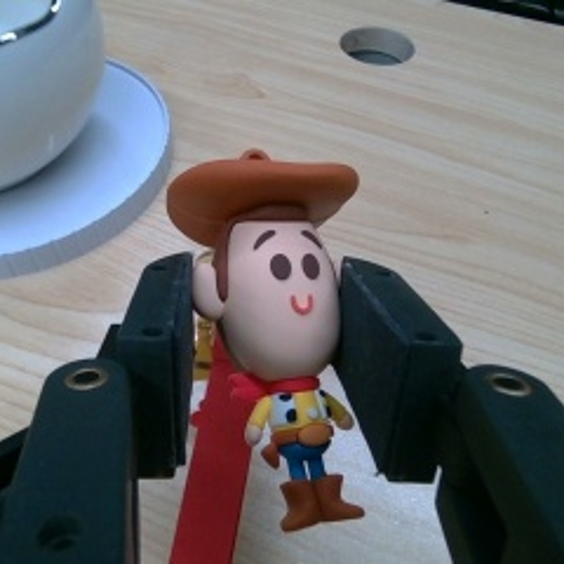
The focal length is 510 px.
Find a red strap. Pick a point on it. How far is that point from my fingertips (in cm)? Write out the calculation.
Where the fingertips would meet: pixel (265, 311), depth ≈ 11.2 cm
Red strap: pixel (215, 482), depth ≈ 16.1 cm
Forward = object depth − fingertip depth = 16.1 − 11.2 = 4.9 cm
Right of the fingertips ≈ -1.2 cm
Down from the fingertips ≈ 5.7 cm
Straight-line distance = √(forward² + right² + down²) = √(4.9² + (-1.2)² + 5.7²) = 7.6 cm
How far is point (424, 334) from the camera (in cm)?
7.3
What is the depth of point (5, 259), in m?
0.218
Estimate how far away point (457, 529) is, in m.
0.068
